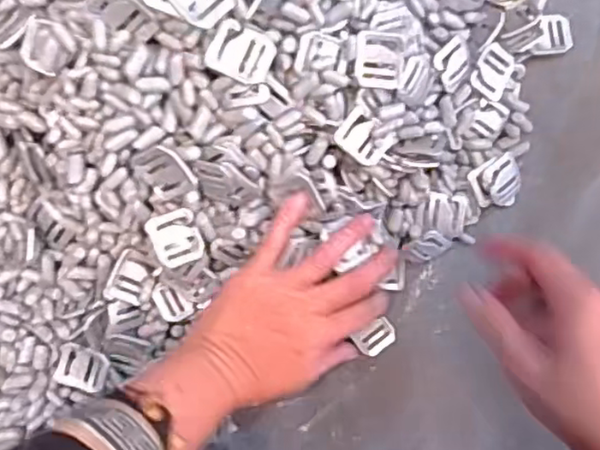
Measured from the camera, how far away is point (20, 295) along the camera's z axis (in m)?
0.453

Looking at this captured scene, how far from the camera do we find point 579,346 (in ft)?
0.990

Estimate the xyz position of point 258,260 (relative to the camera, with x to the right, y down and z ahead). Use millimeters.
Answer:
(-26, 23, 407)

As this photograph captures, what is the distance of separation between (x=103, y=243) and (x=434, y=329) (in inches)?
9.68

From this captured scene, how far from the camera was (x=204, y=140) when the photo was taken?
39.1cm

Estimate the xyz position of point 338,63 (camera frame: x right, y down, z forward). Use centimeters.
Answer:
(2.5, -10.2, 39.5)

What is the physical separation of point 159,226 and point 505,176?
0.249 m

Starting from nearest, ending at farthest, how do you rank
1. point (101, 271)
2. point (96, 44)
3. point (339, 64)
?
point (96, 44) → point (339, 64) → point (101, 271)

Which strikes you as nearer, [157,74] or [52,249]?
[157,74]

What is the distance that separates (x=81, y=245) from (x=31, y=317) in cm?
6.4

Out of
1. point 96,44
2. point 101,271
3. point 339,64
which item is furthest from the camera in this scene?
point 101,271

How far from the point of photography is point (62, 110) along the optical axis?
385mm

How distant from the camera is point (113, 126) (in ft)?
1.247

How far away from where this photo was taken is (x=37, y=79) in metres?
0.389

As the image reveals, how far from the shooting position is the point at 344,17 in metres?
0.380

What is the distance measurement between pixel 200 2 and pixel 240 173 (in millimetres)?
101

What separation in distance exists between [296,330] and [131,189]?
13.7 cm

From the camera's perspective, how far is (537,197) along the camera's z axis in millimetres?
460

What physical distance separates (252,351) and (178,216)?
0.099m

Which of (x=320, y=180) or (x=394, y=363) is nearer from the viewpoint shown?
(x=320, y=180)

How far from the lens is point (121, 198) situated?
407 millimetres

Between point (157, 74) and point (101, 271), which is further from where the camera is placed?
point (101, 271)

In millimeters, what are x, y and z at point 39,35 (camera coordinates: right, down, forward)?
(-142, -105, 362)
